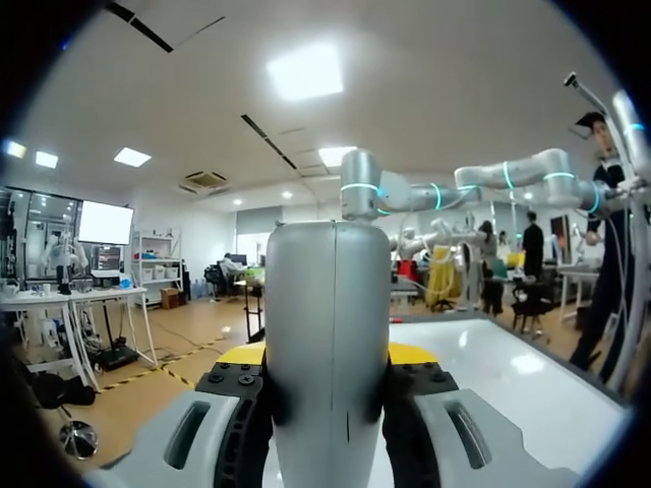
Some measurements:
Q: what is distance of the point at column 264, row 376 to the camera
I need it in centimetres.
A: It's about 7.5 centimetres away.
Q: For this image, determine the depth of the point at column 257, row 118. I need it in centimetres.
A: Close to 207.3 centimetres.
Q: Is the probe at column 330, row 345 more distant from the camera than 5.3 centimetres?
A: Yes
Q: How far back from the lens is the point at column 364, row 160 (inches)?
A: About 20.2 inches.
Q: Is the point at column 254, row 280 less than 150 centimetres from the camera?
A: No
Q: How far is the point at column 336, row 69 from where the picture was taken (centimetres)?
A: It's about 135.9 centimetres away.
